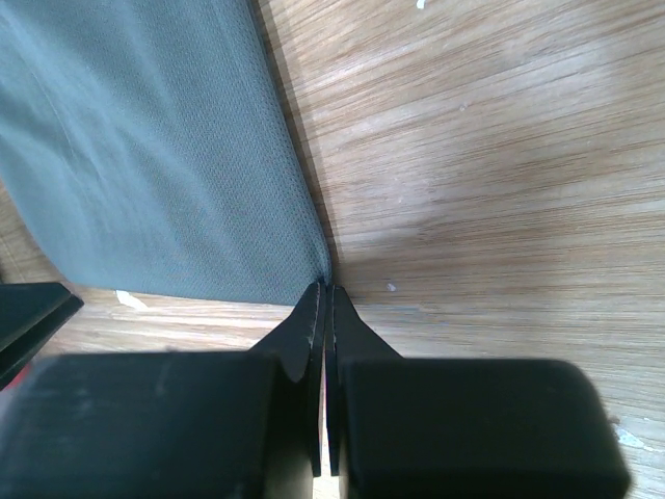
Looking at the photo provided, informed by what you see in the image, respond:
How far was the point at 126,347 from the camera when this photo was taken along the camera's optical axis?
291 mm

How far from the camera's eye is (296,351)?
8.7cm

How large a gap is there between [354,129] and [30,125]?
8.43 inches

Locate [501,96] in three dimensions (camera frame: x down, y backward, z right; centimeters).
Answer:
(-3.7, -9.7, 4.0)

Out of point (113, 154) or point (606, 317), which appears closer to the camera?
point (606, 317)

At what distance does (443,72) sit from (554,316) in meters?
0.071

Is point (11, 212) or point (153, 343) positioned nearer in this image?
point (153, 343)

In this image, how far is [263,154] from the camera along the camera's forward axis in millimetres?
140

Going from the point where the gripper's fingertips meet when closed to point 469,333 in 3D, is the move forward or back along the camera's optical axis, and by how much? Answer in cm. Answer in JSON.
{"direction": "back", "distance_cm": 2.3}

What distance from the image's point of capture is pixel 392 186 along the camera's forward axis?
123mm

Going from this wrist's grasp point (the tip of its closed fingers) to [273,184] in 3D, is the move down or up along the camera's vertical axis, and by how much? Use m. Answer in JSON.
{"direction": "up", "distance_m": 0.041}

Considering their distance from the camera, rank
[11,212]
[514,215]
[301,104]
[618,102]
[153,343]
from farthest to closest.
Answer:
[11,212] → [153,343] → [301,104] → [514,215] → [618,102]

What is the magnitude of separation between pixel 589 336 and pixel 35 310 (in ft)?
0.996

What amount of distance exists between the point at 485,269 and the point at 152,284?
18.1cm

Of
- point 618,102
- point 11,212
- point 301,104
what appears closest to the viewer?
point 618,102

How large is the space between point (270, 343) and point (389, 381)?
62 millimetres

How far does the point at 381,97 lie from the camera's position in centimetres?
11.4

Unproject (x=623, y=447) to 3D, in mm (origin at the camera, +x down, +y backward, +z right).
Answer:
(55, -112, 81)

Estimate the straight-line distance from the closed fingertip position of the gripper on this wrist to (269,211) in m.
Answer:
0.038

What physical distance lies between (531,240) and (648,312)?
3.1 cm

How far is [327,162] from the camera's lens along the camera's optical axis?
13.3cm

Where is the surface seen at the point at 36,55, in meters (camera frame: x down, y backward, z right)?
(-0.092, -0.193, -0.142)

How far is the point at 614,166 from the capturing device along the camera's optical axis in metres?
0.090

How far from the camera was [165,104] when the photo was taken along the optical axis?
0.156 meters

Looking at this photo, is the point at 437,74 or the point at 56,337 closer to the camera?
the point at 437,74

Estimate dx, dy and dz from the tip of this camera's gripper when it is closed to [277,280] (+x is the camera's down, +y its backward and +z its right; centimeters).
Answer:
(-0.6, -1.2, -1.9)

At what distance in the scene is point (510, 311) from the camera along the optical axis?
4.58 inches
